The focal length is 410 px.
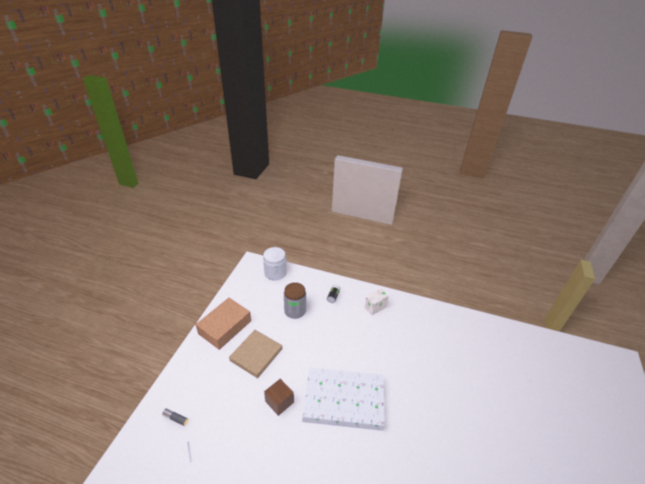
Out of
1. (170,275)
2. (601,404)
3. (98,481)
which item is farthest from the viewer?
(170,275)

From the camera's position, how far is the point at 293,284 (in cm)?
132.0

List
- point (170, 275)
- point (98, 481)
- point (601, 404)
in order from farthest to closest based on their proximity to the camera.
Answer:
1. point (170, 275)
2. point (601, 404)
3. point (98, 481)

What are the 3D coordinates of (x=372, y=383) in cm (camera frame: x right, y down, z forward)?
(13.9, 39.7, 114.8)

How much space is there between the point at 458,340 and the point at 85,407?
1829 mm

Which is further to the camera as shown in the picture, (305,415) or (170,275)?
(170,275)

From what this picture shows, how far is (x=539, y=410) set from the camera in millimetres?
1135

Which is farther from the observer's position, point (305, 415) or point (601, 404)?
point (601, 404)

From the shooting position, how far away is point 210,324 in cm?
125.5

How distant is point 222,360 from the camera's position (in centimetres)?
122.3

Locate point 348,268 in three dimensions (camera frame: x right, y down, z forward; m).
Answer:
(0.181, 0.181, 2.829)

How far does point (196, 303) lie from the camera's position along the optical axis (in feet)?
8.352

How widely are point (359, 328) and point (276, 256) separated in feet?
1.250

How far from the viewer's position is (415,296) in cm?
144.1

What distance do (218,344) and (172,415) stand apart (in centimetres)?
22.9

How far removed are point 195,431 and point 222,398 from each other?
104 mm

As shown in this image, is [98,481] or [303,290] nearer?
[98,481]

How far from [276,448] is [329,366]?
0.273m

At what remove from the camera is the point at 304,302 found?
1314 millimetres

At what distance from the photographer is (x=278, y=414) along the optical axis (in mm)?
1092

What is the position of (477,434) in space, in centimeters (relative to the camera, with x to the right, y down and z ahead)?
(41.0, 50.8, 108.0)

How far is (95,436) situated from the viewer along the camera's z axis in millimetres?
1922

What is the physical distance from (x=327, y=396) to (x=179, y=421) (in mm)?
392
